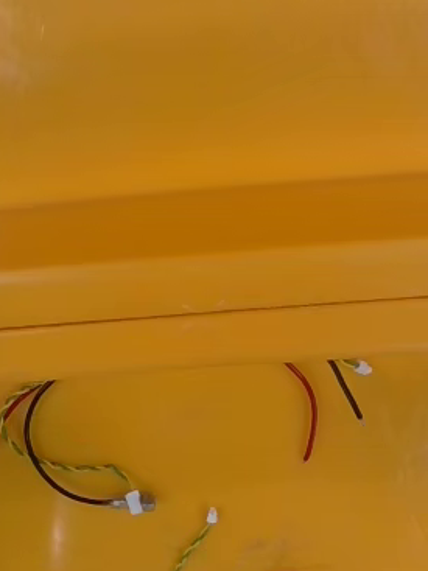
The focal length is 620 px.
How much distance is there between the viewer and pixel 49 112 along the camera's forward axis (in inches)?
7.91

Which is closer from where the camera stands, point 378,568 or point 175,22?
point 175,22

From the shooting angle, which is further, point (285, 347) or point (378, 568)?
point (378, 568)

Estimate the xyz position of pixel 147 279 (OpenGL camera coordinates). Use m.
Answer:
(-0.017, 0.001, -0.152)

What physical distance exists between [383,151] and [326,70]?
1.25 inches

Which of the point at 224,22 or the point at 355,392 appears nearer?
the point at 224,22

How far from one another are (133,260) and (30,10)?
94 millimetres

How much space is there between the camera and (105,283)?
152 millimetres

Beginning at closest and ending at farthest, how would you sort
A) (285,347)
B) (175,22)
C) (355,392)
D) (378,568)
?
(285,347)
(175,22)
(355,392)
(378,568)

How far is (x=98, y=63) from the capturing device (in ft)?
0.65

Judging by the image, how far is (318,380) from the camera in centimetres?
23.1

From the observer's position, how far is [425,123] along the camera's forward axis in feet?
0.67

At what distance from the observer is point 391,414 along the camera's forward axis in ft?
0.77

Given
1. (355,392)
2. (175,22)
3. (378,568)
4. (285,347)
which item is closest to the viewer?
(285,347)

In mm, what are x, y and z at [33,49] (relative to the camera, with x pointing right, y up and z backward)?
(-56, 73, -195)

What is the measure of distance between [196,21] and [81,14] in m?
0.04

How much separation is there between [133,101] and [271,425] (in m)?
0.13

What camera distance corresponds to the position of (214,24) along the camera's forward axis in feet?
0.64

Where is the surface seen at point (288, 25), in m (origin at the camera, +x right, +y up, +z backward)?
(0.023, 0.079, -0.194)

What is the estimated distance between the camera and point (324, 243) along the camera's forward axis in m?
0.15

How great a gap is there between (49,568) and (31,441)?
0.07 metres

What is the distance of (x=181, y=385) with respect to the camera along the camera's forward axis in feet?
0.76

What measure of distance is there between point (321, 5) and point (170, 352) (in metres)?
0.12
